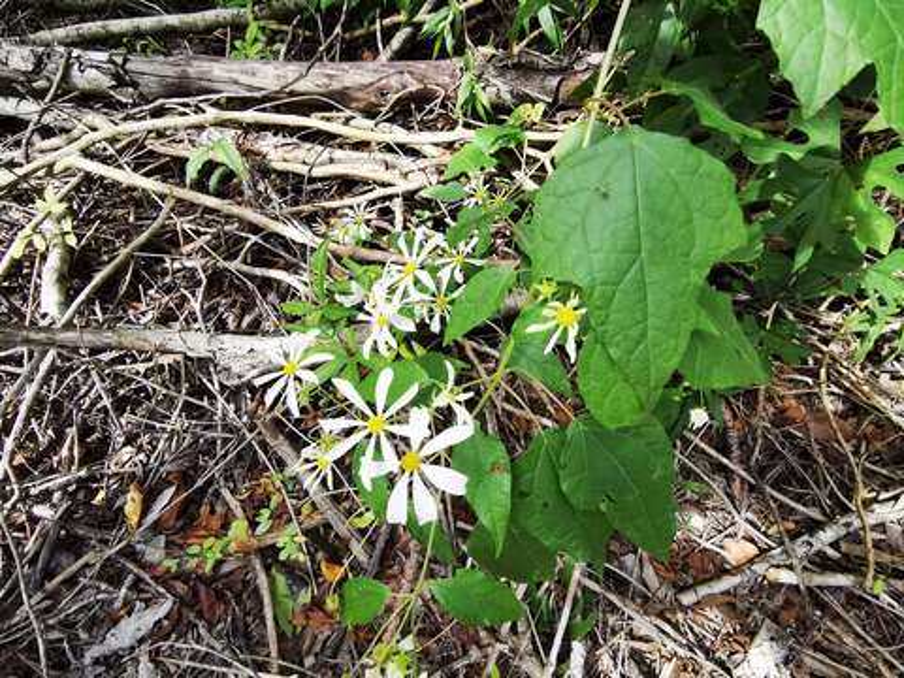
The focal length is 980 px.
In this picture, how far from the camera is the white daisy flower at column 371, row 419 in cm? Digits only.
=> 37.9
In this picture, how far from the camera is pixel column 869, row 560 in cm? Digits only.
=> 47.3
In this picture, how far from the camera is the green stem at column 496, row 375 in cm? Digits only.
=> 36.4
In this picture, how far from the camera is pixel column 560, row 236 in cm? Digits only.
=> 28.8
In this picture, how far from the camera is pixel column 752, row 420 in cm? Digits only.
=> 51.7
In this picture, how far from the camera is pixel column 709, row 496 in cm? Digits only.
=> 50.3
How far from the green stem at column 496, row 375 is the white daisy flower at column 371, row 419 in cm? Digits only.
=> 5.3
